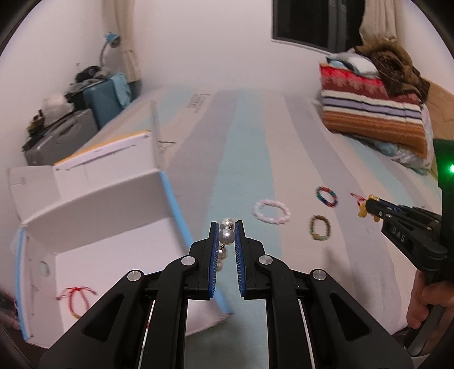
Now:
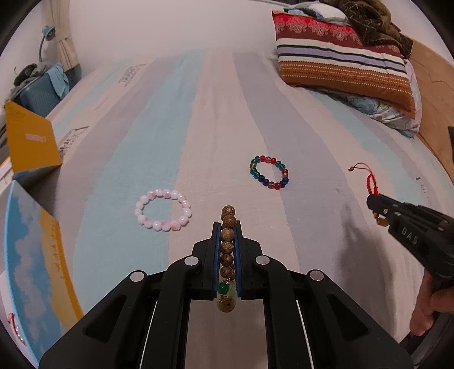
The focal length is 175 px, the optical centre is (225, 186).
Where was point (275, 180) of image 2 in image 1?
[330, 201]
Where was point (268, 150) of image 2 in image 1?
[323, 182]
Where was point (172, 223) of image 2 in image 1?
[281, 219]
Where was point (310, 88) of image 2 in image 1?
[346, 134]
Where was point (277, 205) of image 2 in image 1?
[332, 215]
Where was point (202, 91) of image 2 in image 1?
[270, 132]
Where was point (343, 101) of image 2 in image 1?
[371, 146]
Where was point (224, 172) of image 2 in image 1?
[302, 194]
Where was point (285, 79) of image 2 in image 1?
[327, 126]
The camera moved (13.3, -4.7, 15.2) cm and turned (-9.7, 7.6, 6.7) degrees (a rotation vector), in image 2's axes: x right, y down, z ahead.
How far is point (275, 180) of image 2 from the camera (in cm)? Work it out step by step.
Same point in image 1: (330, 201)
Lens distortion: too large to triangulate
Estimated depth ≈ 25.9 cm
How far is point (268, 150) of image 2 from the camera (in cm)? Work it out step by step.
Same point in image 1: (323, 182)
Lens distortion: too large to triangulate
Estimated depth ≈ 30.8 cm
